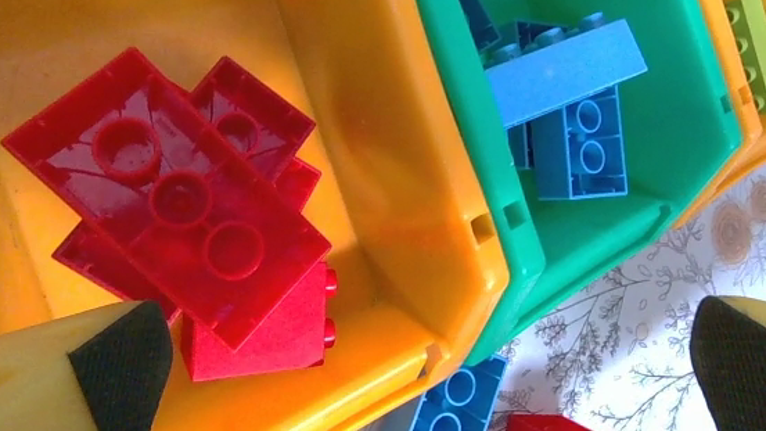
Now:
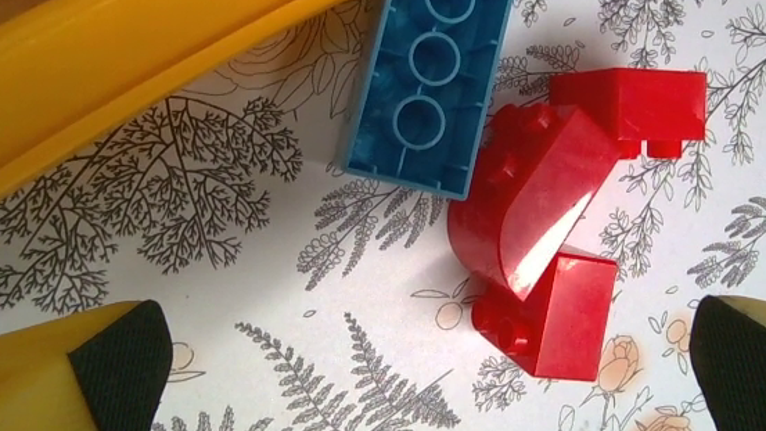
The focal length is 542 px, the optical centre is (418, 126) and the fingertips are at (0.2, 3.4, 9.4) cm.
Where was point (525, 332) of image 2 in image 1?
out of view
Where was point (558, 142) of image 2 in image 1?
out of view
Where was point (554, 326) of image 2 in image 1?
out of view
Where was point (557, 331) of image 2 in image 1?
out of view
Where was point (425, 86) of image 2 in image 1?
out of view
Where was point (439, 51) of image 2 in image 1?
[448, 426]
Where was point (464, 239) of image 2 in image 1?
out of view
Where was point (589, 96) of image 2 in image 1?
out of view
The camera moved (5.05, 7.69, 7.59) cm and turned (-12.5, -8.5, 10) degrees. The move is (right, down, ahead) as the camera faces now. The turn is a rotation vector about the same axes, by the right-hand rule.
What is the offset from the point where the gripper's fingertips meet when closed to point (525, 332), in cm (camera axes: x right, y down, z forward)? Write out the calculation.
In image 1: out of view, so can't triangulate
Estimated depth: about 13.6 cm
Right of the camera = (x - centre x) * depth / focal length = (525 - 418) * 13.6 / 542 = 2.7 cm
Down from the camera = (y - centre y) * depth / focal length = (332 - 126) * 13.6 / 542 = 5.2 cm
From the fingertips = (right, down, depth) - fingertips = (2.7, 5.2, 13.6) - (0.2, 3.4, 9.4) = (2.5, 1.8, 4.2) cm
Would the fingertips close on that exact spot? no
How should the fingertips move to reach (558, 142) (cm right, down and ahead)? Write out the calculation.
In image 1: out of view, so can't triangulate
Estimated depth: about 13.4 cm
Right of the camera = (x - centre x) * depth / focal length = (558 - 418) * 13.4 / 542 = 3.5 cm
Down from the camera = (y - centre y) * depth / focal length = (142 - 126) * 13.4 / 542 = 0.4 cm
From the fingertips = (right, down, depth) - fingertips = (3.5, 0.4, 13.4) - (0.2, 3.4, 9.4) = (3.3, -3.0, 4.0) cm
Would the fingertips close on that exact spot? no
